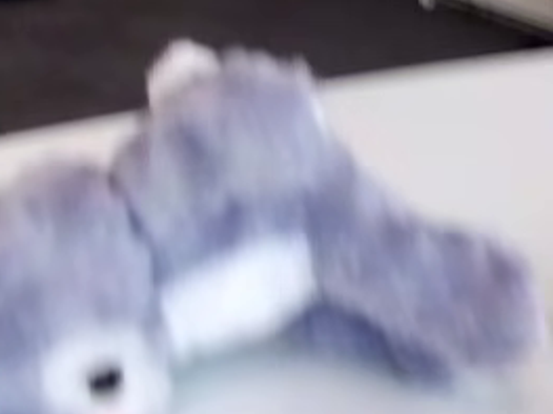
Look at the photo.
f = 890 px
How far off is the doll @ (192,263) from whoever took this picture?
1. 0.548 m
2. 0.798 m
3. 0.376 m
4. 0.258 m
3. 0.376 m
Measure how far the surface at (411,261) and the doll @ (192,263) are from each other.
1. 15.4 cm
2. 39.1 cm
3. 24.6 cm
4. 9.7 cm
4. 9.7 cm
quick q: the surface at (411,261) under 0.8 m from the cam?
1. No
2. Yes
2. Yes
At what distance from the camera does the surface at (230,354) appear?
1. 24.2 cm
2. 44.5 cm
2. 44.5 cm
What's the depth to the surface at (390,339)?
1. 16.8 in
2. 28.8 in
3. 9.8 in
1. 16.8 in
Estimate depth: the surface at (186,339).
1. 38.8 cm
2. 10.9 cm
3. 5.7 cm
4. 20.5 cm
1. 38.8 cm
